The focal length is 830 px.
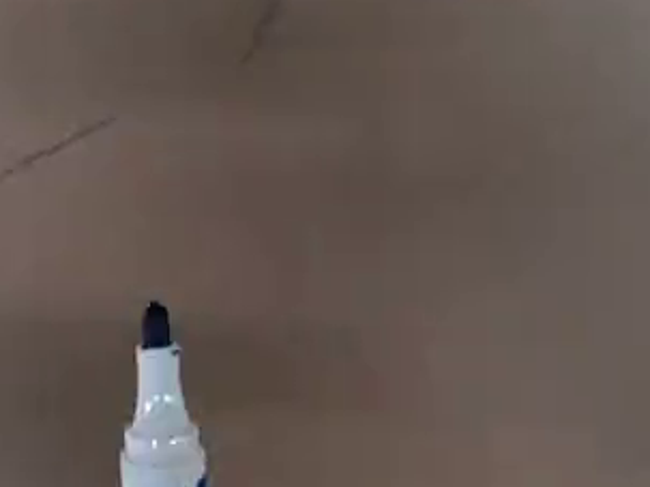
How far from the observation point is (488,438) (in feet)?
0.829

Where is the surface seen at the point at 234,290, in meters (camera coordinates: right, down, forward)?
(-0.028, 0.015, 0.251)

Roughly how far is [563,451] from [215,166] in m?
0.132

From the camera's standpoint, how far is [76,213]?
0.827ft

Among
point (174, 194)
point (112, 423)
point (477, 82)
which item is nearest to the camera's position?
point (477, 82)

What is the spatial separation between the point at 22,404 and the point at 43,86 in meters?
0.111

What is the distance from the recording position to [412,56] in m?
0.224

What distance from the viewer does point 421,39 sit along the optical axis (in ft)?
0.729

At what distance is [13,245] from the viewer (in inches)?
10.20

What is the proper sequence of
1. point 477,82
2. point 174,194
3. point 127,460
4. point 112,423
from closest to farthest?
1. point 127,460
2. point 477,82
3. point 174,194
4. point 112,423

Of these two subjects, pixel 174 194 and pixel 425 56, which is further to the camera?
pixel 174 194

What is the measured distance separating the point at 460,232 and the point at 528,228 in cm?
1.8

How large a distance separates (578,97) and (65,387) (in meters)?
0.181

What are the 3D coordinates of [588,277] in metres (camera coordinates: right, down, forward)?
(0.070, 0.010, 0.234)

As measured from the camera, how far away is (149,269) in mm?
254

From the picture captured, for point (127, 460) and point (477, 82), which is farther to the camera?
point (477, 82)

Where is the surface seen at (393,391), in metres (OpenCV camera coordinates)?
(0.020, 0.045, 0.253)

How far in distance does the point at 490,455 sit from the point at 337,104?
11.4 cm

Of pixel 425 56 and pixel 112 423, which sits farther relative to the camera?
pixel 112 423

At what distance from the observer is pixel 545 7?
216 millimetres

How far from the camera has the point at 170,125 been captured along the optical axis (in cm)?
23.9

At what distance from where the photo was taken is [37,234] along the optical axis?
0.257 meters

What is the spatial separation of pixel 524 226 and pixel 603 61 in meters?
0.046
